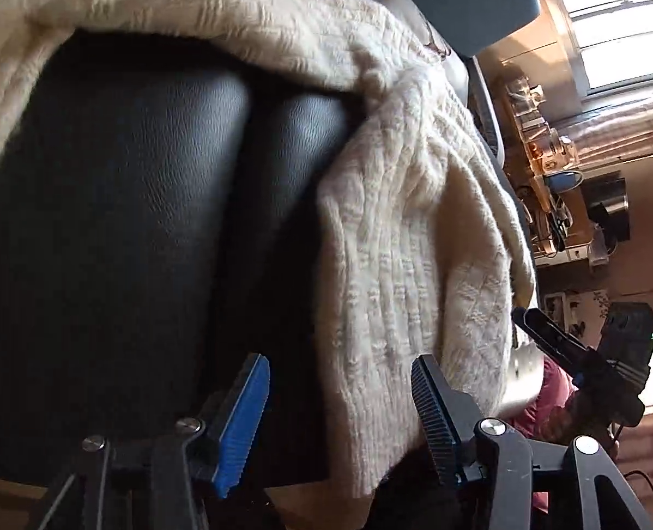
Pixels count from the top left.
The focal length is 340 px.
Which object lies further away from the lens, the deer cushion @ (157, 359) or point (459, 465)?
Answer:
There isn't a deer cushion in this view.
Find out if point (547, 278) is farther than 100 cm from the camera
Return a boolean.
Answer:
true
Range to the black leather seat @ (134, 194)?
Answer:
about 11.4 cm
